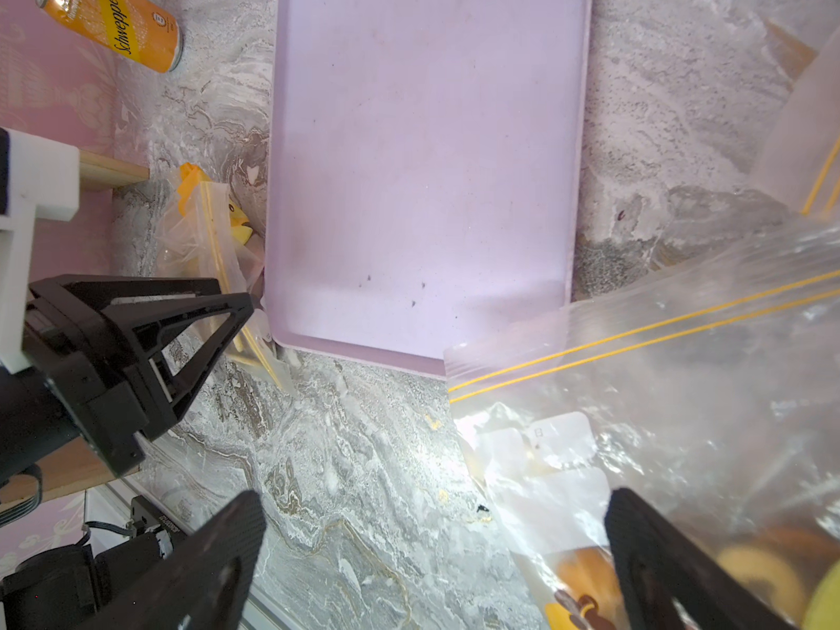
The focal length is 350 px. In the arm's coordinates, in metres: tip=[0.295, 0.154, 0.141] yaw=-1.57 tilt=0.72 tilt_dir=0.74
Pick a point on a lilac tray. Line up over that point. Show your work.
Lilac tray: pixel (427, 103)
Going straight down, the gripper lands at: (522, 433)
Gap right in the picture: about -0.077 m
Gap up in the picture: about 0.193 m
Picture right, in the arm's axes = (cos(yaw), sin(yaw)) = (cos(-1.57), sin(-1.57)) = (0.001, -1.000)
Picture up, in the arm's axes = (-sin(yaw), cos(yaw)) = (1.000, 0.001)
Move = gap right * picture right + gap up * picture up = -0.077 * (0.001, -1.000) + 0.193 * (1.000, 0.001) = (0.193, 0.077) m
New position = tip + move = (0.295, 0.154) + (0.193, 0.077) = (0.488, 0.231) m
Distance to move = sqrt(0.193^2 + 0.077^2) = 0.208 m
Lined up already (within 0.02 m)? 0.208 >= 0.02, so no
